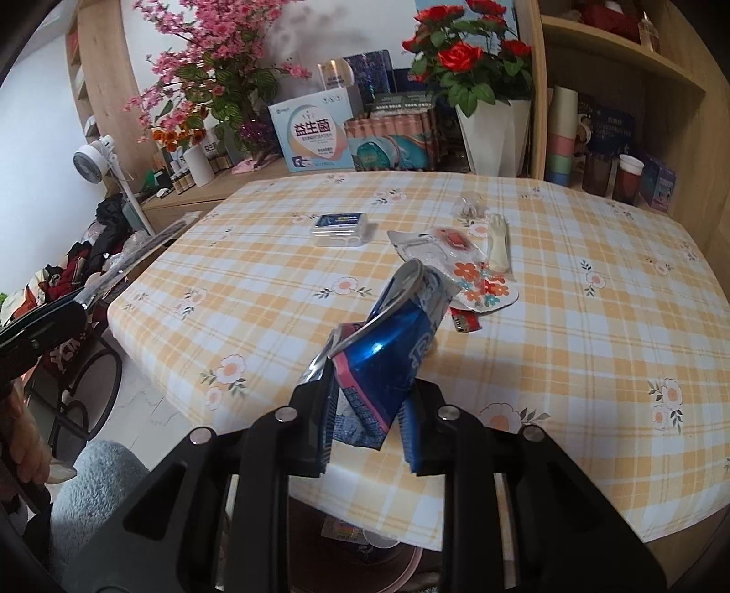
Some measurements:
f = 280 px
**Is the separation between the spot at (465,100) and the camera under 9 inches? Answer yes or no.**
No.

**Find the distance between the crushed blue can at (393,347) and the camera. Use inches.**
3.3 inches.

**Depth of the spot at (590,325) from the viewer? Use inches.**
8.9 inches.

**From the camera, how far is the red lighter at (466,322)? Use inches.**
10.2 inches.

**How far back from the lens is the spot at (464,60)? Use inches.**
12.6 inches.

**Identify whichever of the spot at (346,125) and the spot at (491,148) lies farther from the camera.**
The spot at (346,125).

**Give the 3D distance separating the red lighter at (466,322) and the spot at (464,60). Use inches.**
16.4 inches.

